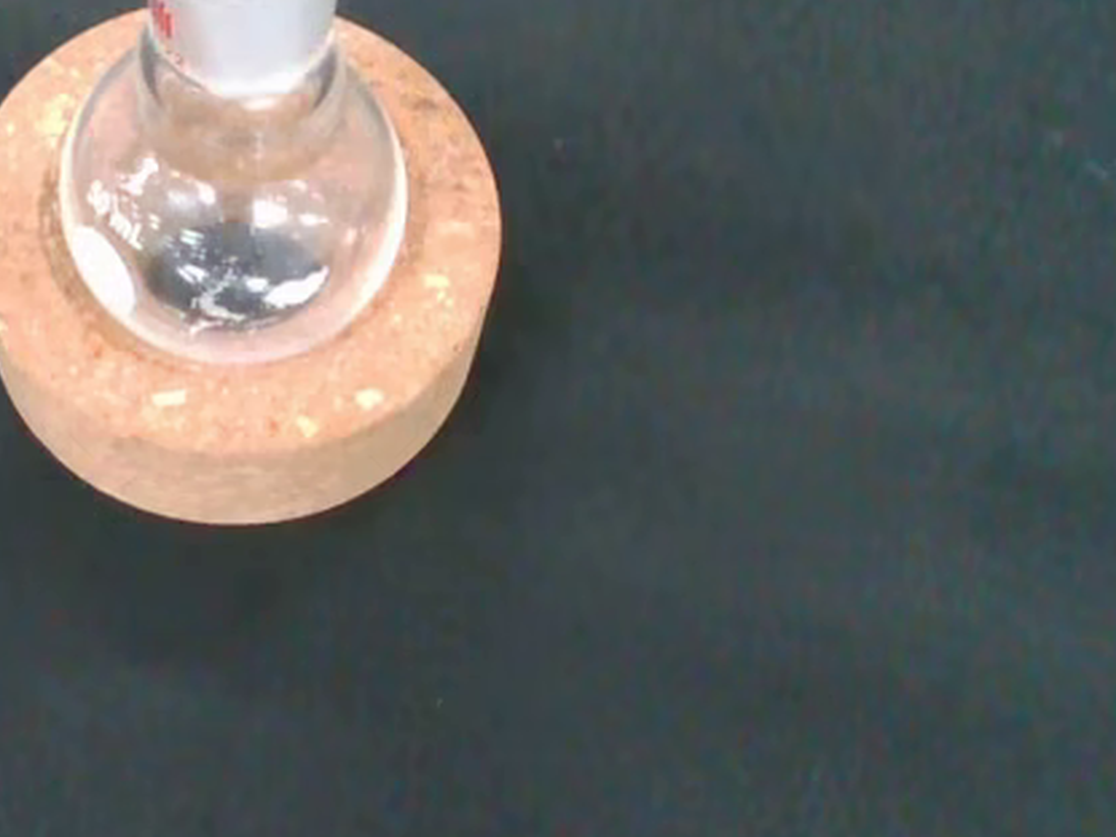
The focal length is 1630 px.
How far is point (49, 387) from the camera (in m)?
0.226
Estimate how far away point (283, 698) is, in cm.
23.8
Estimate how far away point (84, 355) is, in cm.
22.7
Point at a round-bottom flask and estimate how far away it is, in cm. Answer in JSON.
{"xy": [229, 159], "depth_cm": 21.1}
